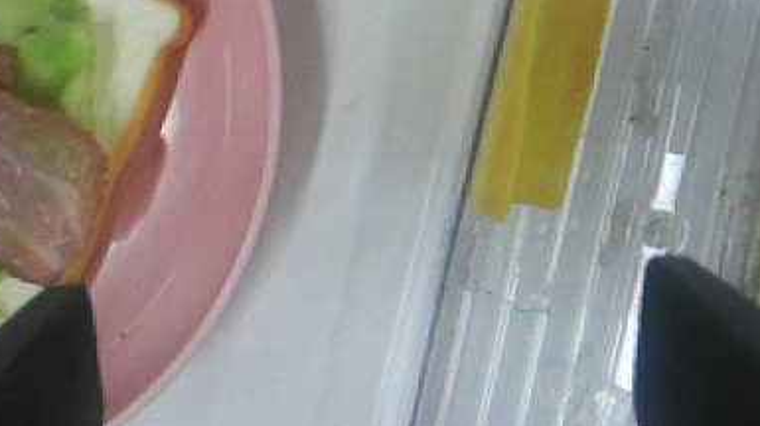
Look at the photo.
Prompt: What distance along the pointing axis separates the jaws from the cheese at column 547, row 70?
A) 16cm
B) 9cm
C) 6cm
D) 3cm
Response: A)

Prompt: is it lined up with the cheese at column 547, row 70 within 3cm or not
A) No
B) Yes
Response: A)

